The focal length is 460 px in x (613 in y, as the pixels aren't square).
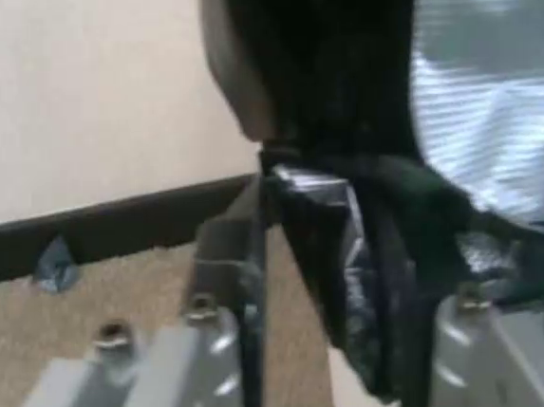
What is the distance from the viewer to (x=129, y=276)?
0.489 metres

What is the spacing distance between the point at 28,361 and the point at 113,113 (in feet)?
0.616

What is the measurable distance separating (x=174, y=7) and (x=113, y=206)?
0.599 feet

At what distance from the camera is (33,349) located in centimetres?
43.0

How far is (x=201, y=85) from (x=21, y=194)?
212 millimetres

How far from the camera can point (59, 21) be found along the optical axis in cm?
40.7

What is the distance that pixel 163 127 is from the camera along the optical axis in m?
0.472

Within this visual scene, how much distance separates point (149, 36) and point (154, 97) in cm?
4.8

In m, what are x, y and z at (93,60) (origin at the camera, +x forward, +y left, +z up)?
(0.428, 0.167, 0.101)

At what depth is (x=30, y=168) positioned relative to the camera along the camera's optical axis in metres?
0.473

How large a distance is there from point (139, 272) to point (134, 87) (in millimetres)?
147

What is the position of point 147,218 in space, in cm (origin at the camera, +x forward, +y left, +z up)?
(51.0, 13.6, -1.2)

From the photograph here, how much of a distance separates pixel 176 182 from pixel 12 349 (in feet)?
0.636

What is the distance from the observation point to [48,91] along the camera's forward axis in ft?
1.432

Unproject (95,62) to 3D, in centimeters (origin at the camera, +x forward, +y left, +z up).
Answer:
(43.0, 16.5, 10.0)

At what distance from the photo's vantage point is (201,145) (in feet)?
1.601

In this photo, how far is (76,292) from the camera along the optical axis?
1.567ft

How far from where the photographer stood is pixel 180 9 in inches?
16.43
